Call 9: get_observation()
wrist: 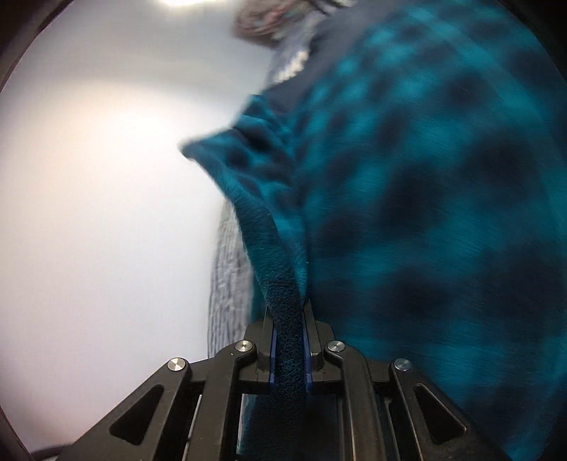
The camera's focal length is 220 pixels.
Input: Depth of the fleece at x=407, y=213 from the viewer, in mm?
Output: It's 109 millimeters away.
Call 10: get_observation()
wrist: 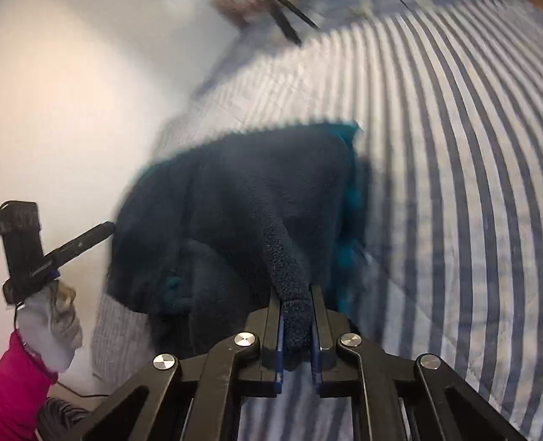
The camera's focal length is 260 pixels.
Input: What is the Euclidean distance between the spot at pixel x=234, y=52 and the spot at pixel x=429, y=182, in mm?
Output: approx 884 millimeters
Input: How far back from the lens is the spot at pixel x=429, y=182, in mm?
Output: Depth: 190 millimeters.
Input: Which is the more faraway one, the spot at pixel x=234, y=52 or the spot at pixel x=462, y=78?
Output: Looks like the spot at pixel x=234, y=52.
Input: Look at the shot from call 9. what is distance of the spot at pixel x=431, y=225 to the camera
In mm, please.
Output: The depth is 96 millimeters.
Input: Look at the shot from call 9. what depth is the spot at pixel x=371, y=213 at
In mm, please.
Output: About 128 millimeters from the camera.
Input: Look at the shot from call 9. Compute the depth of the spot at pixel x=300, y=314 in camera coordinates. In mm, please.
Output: 107 millimeters.
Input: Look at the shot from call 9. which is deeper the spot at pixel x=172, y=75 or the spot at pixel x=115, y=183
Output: The spot at pixel x=172, y=75 is deeper.
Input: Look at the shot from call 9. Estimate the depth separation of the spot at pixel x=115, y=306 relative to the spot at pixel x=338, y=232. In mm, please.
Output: By about 284 millimeters.
